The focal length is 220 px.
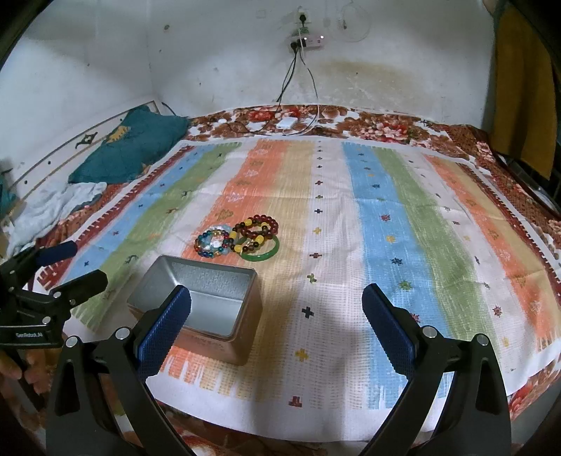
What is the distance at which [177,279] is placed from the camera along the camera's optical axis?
285mm

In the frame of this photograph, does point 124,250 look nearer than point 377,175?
Yes

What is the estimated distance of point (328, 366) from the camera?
0.656ft

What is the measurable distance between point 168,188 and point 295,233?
0.42 m

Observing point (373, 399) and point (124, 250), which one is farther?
point (124, 250)

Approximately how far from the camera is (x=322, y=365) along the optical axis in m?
0.20

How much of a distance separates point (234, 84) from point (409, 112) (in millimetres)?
984

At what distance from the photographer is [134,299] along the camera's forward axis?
206 mm

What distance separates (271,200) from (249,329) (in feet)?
1.04

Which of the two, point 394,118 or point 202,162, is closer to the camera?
point 202,162

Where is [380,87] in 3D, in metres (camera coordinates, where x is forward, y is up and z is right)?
(0.852, 0.741, 0.522)

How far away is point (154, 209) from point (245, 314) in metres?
0.43

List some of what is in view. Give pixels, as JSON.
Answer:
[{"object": "blue glass bead bracelet", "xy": [214, 242]}, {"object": "green jade bangle", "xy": [263, 252]}]

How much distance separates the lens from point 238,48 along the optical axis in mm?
841

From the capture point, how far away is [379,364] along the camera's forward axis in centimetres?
19.1

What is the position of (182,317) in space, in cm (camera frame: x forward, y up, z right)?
(9.4, -4.4, -4.9)

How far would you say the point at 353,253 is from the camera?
33.5cm

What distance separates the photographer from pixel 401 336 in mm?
66
